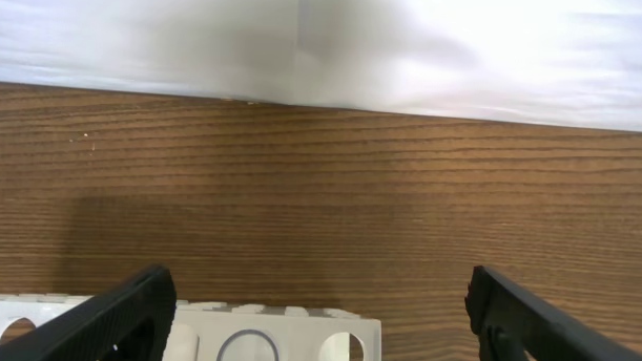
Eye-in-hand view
- pixel column 469, row 136/pixel column 201, row 298 closer to camera: pixel column 201, row 298
- pixel column 327, row 133 depth from viewpoint (millimetres): 262
- measured distance pixel column 567, row 173 to pixel column 327, row 133 (millimetres): 194
